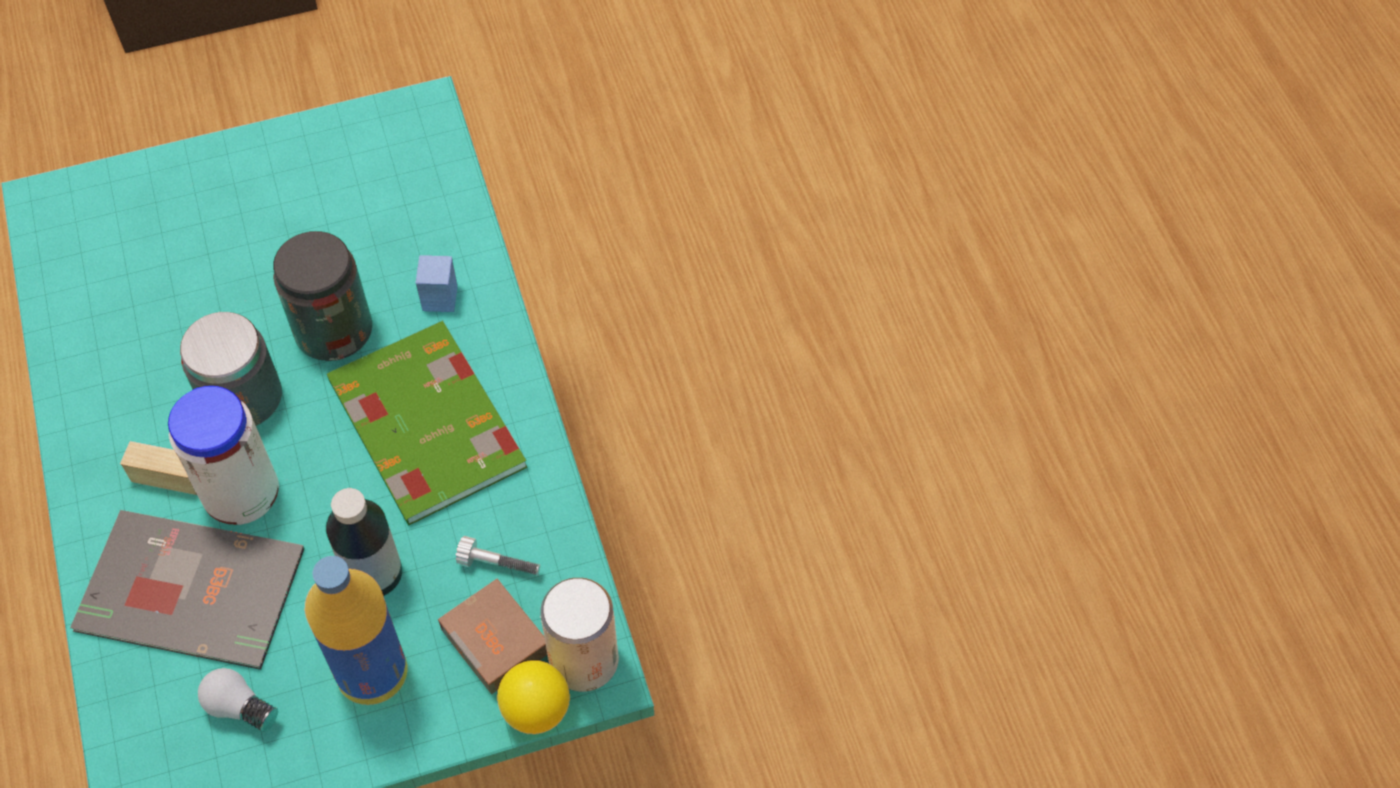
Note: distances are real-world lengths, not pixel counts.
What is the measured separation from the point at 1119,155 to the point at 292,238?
5.004ft

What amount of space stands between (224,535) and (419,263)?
34.9 cm

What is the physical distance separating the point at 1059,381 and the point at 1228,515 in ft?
1.02

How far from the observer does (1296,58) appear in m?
2.95

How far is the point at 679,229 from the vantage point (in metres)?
2.77

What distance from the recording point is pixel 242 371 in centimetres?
175.6

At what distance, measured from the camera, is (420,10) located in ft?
9.88

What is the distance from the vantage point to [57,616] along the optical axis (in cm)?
243.5

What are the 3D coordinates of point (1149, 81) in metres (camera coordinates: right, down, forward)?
(0.742, -0.516, 2.929)

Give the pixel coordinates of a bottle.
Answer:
[355, 632]

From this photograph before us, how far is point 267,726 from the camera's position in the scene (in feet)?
5.41

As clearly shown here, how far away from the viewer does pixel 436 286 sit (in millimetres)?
1870

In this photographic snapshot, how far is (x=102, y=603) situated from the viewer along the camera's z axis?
5.659 ft

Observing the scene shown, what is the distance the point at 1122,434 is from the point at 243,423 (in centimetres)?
138.8

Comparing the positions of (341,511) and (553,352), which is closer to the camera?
(341,511)

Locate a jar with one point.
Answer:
(223,455)

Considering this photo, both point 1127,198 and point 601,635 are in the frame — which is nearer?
point 601,635

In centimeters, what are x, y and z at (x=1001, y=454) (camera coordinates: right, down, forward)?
(43.6, 8.7, 256.5)

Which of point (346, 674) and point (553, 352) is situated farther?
point (553, 352)
